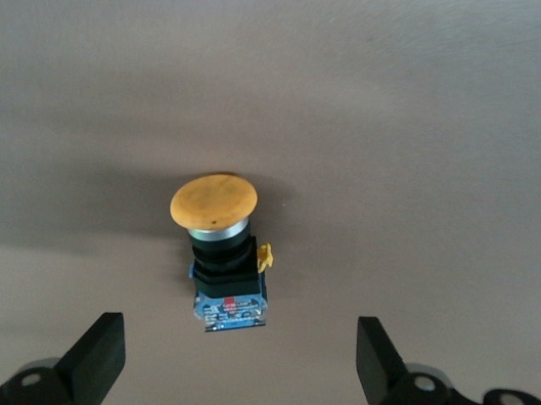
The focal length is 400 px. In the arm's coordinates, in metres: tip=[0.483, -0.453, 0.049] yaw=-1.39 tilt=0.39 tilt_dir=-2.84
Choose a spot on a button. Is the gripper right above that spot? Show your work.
Button: at (224, 251)
Going straight down, the gripper lands at: (241, 292)
Gap right in the image: about -0.007 m
Gap up in the image: about 0.026 m
Image right, in the arm's axes = (cos(yaw), sin(yaw)) = (cos(-1.39), sin(-1.39)) = (0.180, -0.984)
Image up, in the arm's axes = (-sin(yaw), cos(yaw)) = (0.984, 0.180)
Move = gap right * image right + gap up * image up = -0.007 * (0.180, -0.984) + 0.026 * (0.984, 0.180) = (0.024, 0.012) m
Target = tip + move = (0.483, -0.453) + (0.024, 0.012) = (0.507, -0.441) m
Distance to move = sqrt(0.024^2 + 0.012^2) = 0.027 m
Lined up (within 0.02 m)? 0.027 >= 0.02, so no
